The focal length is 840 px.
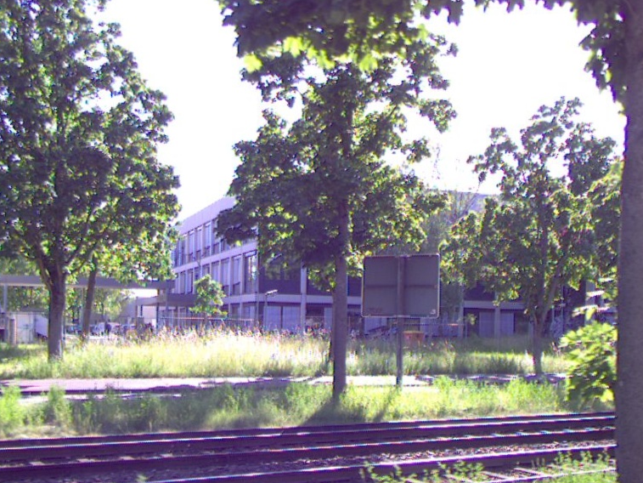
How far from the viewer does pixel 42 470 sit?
30.6 feet

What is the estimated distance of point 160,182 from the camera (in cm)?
2594

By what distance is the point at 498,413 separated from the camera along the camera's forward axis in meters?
17.1

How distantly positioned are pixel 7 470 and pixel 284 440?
4.88m

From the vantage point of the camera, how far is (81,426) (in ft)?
40.6

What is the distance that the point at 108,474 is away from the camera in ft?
29.0

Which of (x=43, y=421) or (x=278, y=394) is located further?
(x=278, y=394)

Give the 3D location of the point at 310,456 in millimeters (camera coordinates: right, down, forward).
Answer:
(-147, 2670, 10639)

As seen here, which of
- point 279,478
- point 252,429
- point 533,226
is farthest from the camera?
point 533,226

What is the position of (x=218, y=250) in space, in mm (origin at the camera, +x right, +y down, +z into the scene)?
(-9474, 831, 76167)

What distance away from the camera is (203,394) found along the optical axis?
15664 mm

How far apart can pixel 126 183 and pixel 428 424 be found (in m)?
14.0

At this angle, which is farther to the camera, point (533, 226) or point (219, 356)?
point (533, 226)

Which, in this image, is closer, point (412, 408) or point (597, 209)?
point (412, 408)

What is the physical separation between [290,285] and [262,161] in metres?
51.6

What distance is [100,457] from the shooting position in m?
9.80

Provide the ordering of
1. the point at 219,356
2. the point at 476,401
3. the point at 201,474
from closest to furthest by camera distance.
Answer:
the point at 201,474 < the point at 476,401 < the point at 219,356

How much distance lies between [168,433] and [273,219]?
6.02m

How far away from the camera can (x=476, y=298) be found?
241 feet

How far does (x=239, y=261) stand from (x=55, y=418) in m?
57.4

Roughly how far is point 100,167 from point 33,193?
2172 millimetres

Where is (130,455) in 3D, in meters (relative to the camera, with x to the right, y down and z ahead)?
(-2.37, 2.54, 10.02)

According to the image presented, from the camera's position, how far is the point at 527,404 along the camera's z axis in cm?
1825
